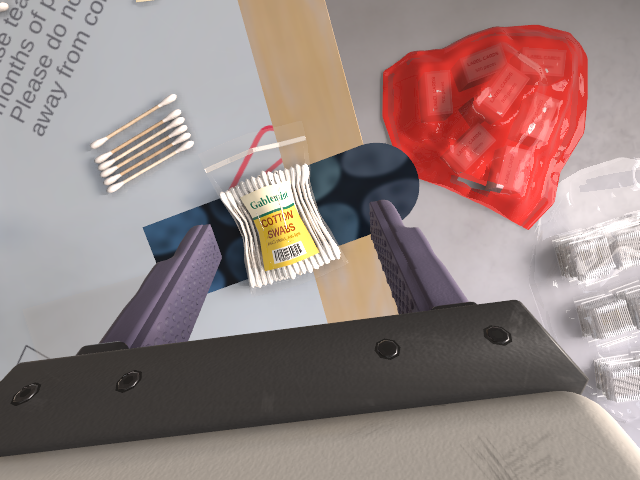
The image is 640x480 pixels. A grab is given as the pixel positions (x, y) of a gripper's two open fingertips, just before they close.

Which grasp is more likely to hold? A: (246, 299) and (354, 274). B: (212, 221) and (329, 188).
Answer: B

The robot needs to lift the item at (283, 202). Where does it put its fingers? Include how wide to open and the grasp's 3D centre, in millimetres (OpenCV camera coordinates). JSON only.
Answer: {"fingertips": [[228, 247], [340, 216]], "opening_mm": 86, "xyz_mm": [-26, -6, 226]}

